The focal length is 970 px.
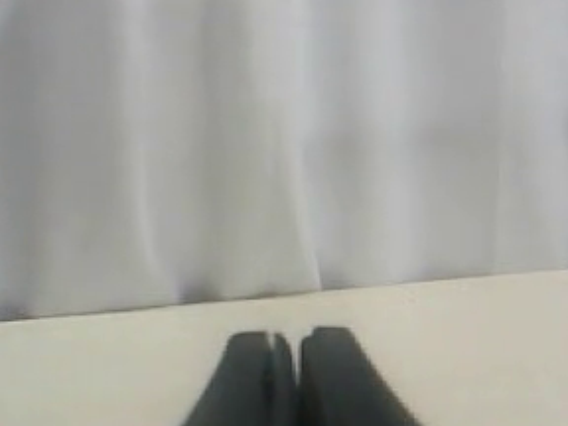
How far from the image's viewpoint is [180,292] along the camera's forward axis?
713 mm

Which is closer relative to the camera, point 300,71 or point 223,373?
point 223,373

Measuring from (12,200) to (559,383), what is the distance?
384mm

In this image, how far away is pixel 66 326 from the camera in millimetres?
694

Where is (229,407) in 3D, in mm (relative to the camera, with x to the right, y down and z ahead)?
(-5, 19, 94)

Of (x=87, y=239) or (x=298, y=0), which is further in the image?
(x=87, y=239)

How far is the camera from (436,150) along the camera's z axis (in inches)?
27.22

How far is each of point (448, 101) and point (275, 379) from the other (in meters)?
0.60

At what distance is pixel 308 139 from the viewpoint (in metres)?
0.68

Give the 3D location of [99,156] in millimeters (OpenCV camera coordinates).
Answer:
(-127, -39, 669)

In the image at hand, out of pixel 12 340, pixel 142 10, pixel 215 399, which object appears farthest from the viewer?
pixel 12 340

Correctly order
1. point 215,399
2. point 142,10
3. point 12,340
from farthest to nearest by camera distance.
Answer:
point 12,340 > point 142,10 > point 215,399

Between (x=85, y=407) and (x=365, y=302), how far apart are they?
215 millimetres

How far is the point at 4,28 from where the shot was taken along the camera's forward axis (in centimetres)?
64.0

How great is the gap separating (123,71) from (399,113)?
0.19 meters

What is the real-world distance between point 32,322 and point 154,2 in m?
0.25

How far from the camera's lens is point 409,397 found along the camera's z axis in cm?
57.7

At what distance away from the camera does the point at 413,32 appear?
66.1cm

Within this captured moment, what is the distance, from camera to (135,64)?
2.115ft

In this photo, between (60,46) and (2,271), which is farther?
(2,271)

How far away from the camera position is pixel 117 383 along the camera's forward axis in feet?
2.01

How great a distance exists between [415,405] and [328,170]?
194 millimetres

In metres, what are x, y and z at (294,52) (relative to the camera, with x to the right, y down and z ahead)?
(0.007, -0.109, 0.652)
